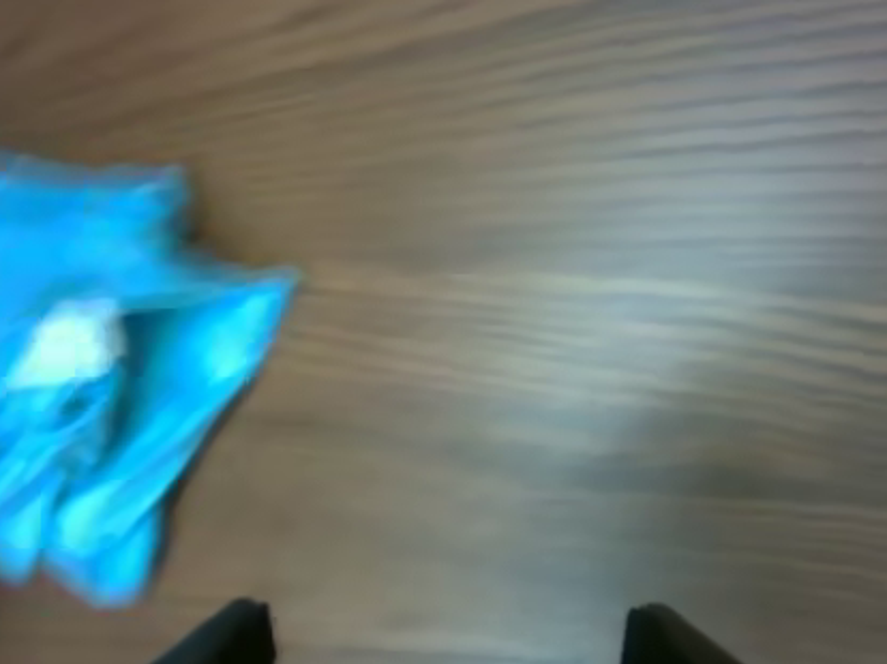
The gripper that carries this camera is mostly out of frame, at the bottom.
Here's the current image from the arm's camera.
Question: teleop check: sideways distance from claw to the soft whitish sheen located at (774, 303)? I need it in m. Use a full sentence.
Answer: The TCP must translate sideways to align with the soft whitish sheen located at (774, 303), by 0.126 metres to the right.

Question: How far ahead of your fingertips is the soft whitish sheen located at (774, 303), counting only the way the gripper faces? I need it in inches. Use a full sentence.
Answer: The soft whitish sheen located at (774, 303) lies ahead of the gripper tips, along the gripper axis, by 7.3 inches.

